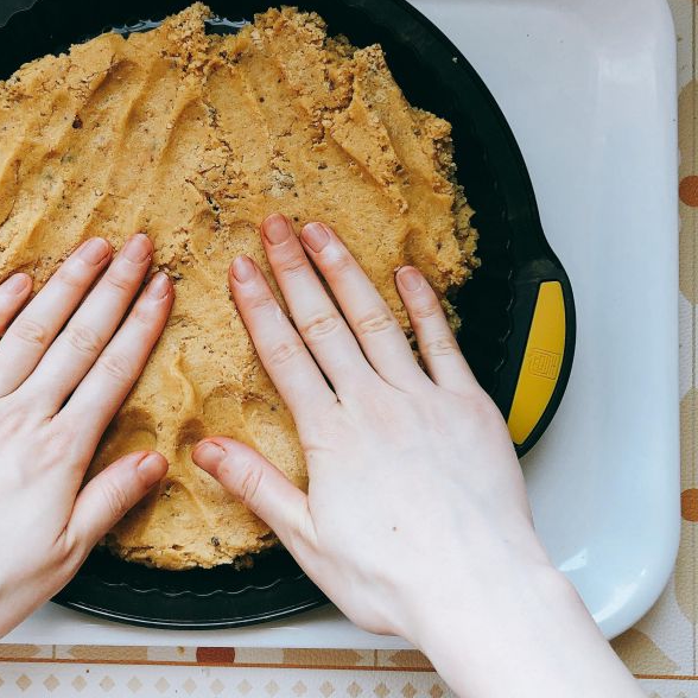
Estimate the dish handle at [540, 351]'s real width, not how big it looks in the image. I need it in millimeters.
23 mm

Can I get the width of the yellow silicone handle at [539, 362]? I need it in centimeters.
1.6 cm

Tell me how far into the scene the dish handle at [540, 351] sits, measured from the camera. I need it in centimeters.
58.1 cm

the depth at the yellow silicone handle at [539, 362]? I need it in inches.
22.9 in

